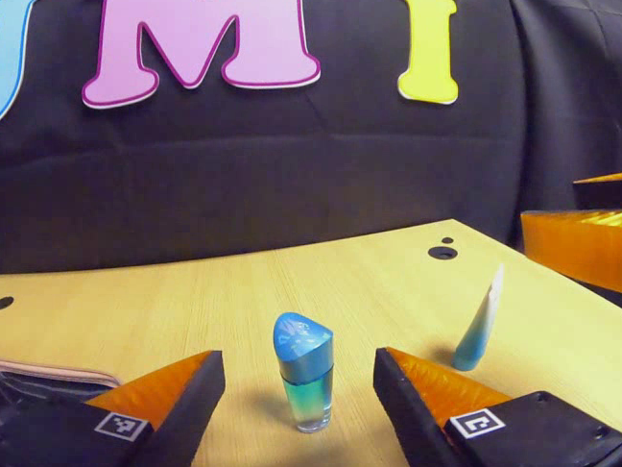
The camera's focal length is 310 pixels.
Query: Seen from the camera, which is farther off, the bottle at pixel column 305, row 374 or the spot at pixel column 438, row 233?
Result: spot at pixel column 438, row 233
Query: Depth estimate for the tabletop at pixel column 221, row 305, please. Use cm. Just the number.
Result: 40.8
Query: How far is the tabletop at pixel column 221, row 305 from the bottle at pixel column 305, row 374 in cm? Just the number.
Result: 27.9
